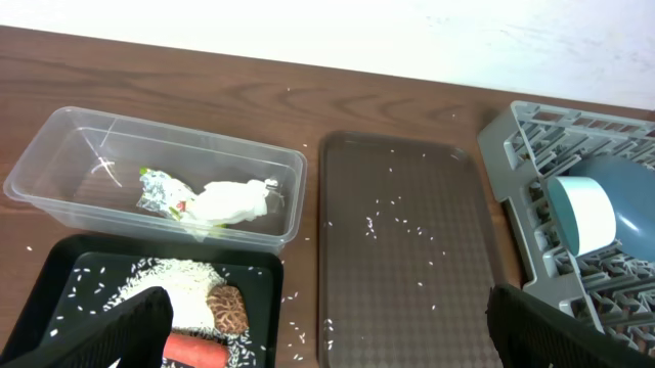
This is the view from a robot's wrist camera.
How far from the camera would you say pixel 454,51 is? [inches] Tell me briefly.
Looks like 26.7 in.
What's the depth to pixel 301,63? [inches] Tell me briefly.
I'd say 26.6 in.
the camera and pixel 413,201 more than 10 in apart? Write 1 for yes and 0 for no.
1
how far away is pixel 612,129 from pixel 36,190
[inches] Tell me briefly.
It comes to 39.0 in.
